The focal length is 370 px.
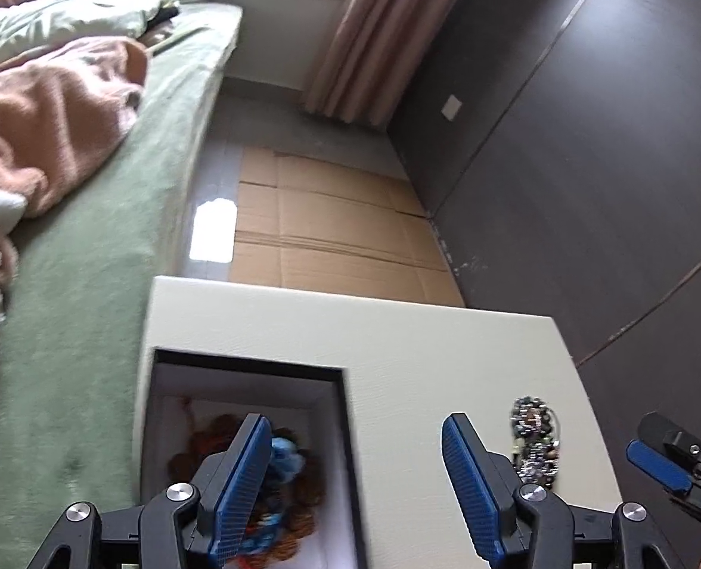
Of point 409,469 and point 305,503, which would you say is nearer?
point 305,503

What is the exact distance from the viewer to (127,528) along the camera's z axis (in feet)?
0.196

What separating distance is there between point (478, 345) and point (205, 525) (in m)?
0.314

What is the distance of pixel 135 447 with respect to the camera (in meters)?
0.175

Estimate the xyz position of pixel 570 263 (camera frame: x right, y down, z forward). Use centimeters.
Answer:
(51.4, -6.3, 75.0)

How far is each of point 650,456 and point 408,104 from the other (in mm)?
1685

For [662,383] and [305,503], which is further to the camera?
[662,383]

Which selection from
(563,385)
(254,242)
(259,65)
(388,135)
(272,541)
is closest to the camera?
(272,541)

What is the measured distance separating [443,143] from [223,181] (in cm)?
79.5

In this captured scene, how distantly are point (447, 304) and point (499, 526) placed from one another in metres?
1.027

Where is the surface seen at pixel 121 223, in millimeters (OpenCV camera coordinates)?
(-197, -58, 272)

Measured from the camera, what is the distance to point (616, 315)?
0.620m

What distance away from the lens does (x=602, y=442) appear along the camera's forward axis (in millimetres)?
309

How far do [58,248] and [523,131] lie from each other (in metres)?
1.083

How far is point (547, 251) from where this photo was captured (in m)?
0.821

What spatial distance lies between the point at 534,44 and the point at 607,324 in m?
0.864

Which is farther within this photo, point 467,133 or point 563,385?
point 467,133

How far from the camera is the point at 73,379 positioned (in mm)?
178

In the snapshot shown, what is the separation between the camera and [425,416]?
0.263m

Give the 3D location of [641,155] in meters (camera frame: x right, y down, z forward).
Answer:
(0.620, -0.302, 0.573)

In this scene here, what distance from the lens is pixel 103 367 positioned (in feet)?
0.634

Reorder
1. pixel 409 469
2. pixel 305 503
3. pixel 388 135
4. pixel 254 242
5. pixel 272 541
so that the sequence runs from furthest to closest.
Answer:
pixel 388 135
pixel 254 242
pixel 409 469
pixel 305 503
pixel 272 541

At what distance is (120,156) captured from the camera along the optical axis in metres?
0.321
